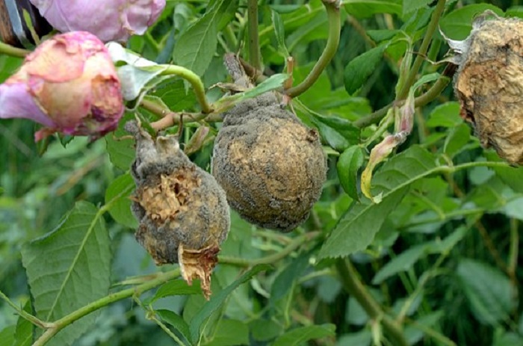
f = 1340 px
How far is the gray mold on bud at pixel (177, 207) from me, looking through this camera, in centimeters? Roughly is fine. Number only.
41
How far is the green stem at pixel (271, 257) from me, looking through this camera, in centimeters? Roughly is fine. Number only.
60
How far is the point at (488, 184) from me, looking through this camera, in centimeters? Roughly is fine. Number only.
65
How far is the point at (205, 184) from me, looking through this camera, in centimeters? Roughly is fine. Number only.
41
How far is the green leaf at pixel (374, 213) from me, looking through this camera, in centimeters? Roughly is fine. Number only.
53
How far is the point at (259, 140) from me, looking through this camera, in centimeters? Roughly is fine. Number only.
43
